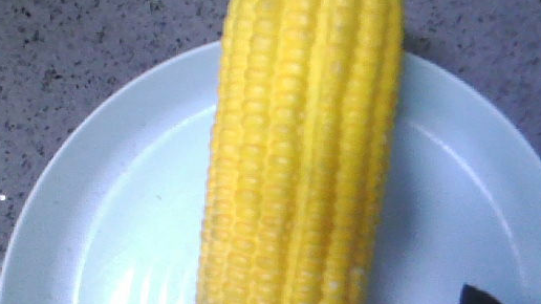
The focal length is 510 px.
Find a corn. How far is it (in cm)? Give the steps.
Location: (311, 38)
Edge pixels: (205, 206), (375, 225)
Size in pixels = sqrt((375 - 205)^2 + (225 - 206)^2) = 171 px
Physical size ≈ 4.6 cm
Distance = focal length * physical size / size in pixels = 510 * 4.6 / 171 = 13.7 cm
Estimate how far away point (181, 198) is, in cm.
18.8
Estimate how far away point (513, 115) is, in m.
0.181
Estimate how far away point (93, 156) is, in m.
0.184
